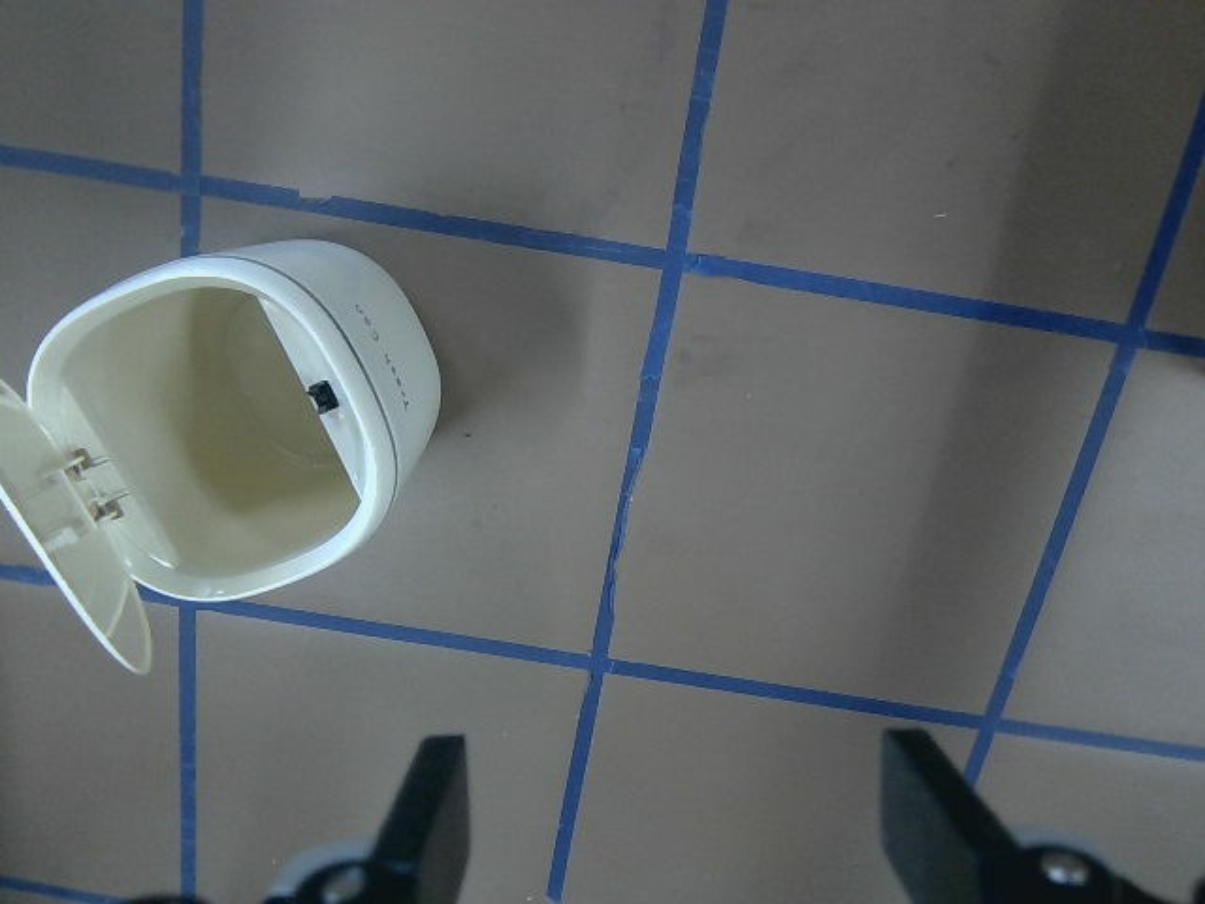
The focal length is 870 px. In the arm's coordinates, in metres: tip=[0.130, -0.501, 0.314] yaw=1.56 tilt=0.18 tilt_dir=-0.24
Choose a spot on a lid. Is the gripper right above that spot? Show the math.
Lid: at (76, 547)
Going straight down, the gripper lands at: (654, 404)
Error right in the image ≈ -0.215 m
Error up in the image ≈ -0.017 m
Image right, in the arm's axes = (cos(yaw), sin(yaw)) = (cos(1.56), sin(1.56)) = (0.011, 1.000)
Image up, in the arm's axes = (-sin(yaw), cos(yaw)) = (-1.000, 0.011)
Move = error right × image right + error up × image up = -0.215 × (0.011, 1.000) + (-0.017) × (-1.000, 0.011) = (0.015, -0.215) m
New position = tip + move = (0.130, -0.501) + (0.015, -0.215) = (0.145, -0.716) m
Length of the move = √(0.015² + (-0.215)²) = 0.216 m
Lined up (within 0.02 m)? 0.216 ≥ 0.02, so no
